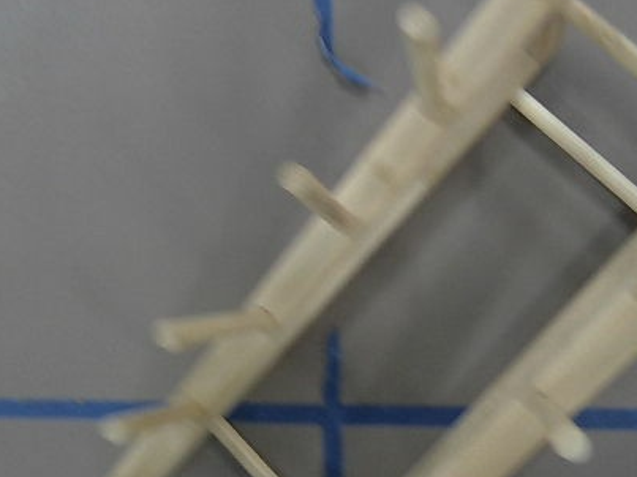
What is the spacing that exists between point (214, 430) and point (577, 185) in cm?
21.0

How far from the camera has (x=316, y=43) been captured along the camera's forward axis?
1.226ft

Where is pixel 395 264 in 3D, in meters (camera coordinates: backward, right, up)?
(-0.359, 0.038, -0.013)

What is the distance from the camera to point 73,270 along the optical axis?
15.34 inches

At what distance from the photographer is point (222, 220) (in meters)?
0.38

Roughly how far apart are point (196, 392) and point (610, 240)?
205mm

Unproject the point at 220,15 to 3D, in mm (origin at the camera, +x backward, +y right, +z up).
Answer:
(-384, -52, 118)

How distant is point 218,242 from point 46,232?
0.10m

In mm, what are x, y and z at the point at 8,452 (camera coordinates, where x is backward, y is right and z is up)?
(-391, -163, -113)

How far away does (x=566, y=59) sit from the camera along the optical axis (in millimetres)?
350

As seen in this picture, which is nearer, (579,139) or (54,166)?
(579,139)

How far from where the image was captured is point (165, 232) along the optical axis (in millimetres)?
382

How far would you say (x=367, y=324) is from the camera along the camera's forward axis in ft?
1.18

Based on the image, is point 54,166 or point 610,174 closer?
point 610,174

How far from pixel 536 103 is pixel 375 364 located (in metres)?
0.15

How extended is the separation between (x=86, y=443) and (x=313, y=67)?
0.23 meters

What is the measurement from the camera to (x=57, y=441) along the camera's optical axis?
38.4 cm

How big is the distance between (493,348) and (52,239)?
235 mm

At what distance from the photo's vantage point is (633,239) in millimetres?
336

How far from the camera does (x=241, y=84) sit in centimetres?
38.0
